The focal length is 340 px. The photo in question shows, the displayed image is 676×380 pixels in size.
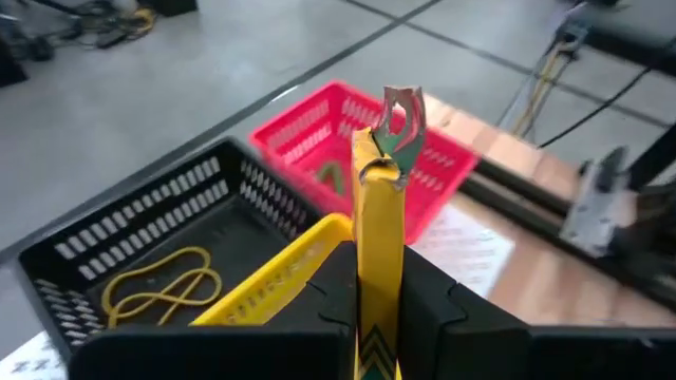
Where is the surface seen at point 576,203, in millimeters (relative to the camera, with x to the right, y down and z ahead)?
(328, 14, 473)

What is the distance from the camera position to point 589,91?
2.268 m

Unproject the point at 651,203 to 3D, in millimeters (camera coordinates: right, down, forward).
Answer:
(336, 11, 366)

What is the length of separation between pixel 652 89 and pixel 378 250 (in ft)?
10.332

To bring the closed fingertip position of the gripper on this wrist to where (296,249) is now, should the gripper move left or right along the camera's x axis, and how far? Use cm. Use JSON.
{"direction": "left", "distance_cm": 3.7}

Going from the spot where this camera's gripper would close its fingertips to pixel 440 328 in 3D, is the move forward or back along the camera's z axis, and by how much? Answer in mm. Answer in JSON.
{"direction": "back", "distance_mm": 49}

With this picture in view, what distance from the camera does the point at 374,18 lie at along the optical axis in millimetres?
2768

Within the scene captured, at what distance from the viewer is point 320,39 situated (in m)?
2.487

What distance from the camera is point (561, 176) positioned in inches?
20.82

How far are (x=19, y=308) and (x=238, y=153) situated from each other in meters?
1.393

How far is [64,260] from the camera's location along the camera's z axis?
215 millimetres

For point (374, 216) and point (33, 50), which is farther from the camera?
point (33, 50)

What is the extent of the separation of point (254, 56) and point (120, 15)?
108.5cm

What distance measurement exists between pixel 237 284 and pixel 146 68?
93.45 inches

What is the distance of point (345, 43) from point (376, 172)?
263.3cm

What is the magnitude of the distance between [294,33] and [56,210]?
188.2cm

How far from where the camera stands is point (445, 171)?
11.43 inches

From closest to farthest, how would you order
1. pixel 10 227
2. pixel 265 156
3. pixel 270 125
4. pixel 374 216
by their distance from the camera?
pixel 374 216
pixel 265 156
pixel 270 125
pixel 10 227

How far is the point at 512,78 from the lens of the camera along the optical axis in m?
2.305

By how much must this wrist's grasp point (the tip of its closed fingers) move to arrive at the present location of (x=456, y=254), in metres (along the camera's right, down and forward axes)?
(0.084, 0.031, 0.167)

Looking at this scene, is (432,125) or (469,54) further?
(469,54)

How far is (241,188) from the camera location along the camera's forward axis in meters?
0.288

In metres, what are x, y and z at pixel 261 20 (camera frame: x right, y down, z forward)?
(-0.613, -1.333, 2.622)

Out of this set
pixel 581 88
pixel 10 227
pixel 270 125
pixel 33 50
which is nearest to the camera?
pixel 270 125

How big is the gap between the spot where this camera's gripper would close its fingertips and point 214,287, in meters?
0.175

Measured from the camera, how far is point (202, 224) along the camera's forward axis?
0.901ft
